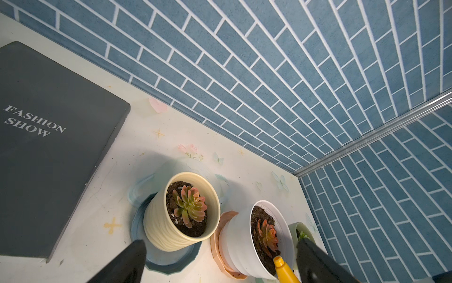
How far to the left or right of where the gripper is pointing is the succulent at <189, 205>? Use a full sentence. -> Measured left/right from the fingertips, the succulent at <189, 205> sits 5.2 cm to the left.
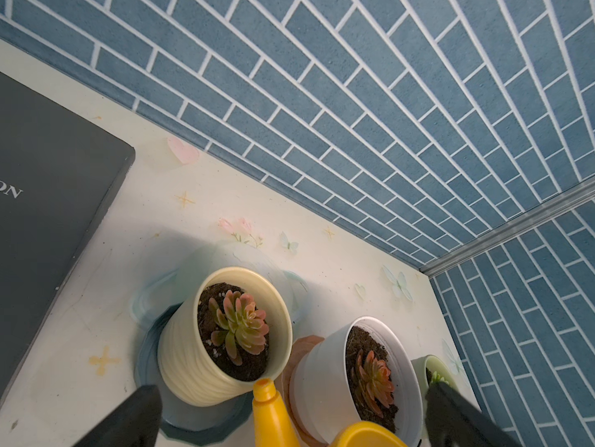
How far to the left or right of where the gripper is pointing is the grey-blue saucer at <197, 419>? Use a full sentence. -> Measured left/right from the fingertips, the grey-blue saucer at <197, 419> sits 9.7 cm to the left.
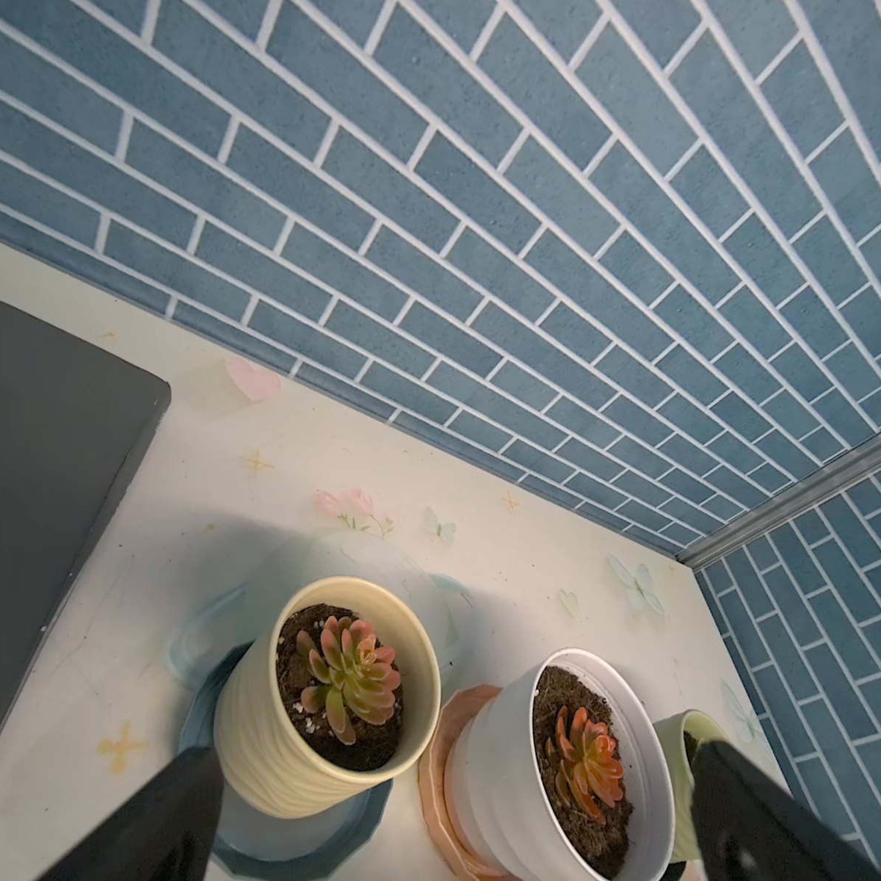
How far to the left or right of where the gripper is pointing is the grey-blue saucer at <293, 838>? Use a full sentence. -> Measured left/right from the fingertips, the grey-blue saucer at <293, 838> sits 9.7 cm to the left.
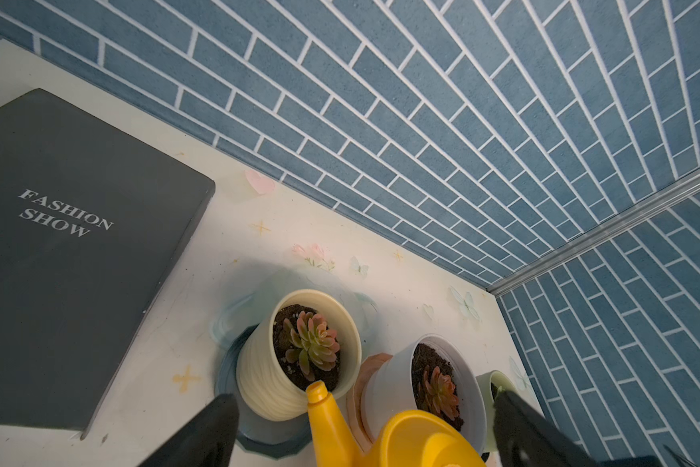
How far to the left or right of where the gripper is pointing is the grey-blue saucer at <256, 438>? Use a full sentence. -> Measured left/right from the fingertips, the grey-blue saucer at <256, 438> sits 11.2 cm to the left.
